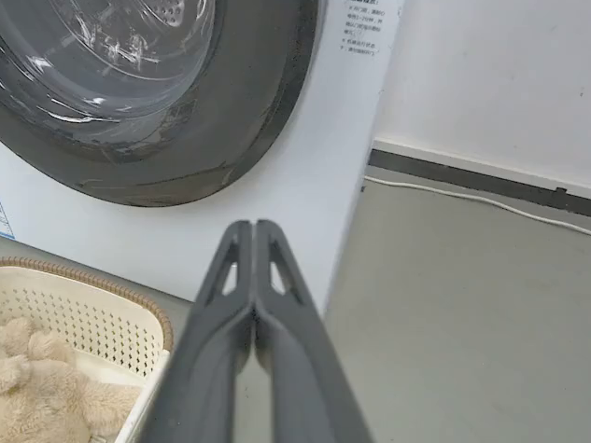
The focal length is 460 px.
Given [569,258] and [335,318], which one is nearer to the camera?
[335,318]

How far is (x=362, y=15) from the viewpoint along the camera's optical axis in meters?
0.374

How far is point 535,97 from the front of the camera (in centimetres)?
90.3

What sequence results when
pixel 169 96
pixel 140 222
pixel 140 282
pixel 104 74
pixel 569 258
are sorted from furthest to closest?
1. pixel 569 258
2. pixel 140 282
3. pixel 140 222
4. pixel 104 74
5. pixel 169 96

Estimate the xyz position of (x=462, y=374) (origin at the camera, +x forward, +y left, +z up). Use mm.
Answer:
(703, -240, -222)

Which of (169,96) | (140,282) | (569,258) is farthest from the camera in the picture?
(569,258)

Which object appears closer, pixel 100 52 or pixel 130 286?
pixel 100 52

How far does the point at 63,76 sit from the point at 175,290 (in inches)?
13.30

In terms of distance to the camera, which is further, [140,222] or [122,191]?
[140,222]

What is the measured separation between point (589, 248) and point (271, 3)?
87.1 cm

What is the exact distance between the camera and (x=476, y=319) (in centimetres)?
78.3

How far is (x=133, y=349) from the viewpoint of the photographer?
22.92 inches

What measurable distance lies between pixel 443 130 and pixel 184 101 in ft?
2.251

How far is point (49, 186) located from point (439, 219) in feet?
2.398

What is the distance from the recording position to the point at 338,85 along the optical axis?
0.416 m

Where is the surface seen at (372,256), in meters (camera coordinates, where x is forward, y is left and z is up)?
(0.868, -0.139, -0.062)

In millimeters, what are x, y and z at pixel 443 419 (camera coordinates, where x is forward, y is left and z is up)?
(647, -196, -265)

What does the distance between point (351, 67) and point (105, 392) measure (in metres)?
0.445

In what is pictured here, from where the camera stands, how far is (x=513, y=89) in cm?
90.4

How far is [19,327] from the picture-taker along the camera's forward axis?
21.93 inches

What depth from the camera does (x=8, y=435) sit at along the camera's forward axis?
1.455ft

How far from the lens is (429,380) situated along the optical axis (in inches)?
27.10

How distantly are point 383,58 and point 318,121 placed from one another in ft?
0.275
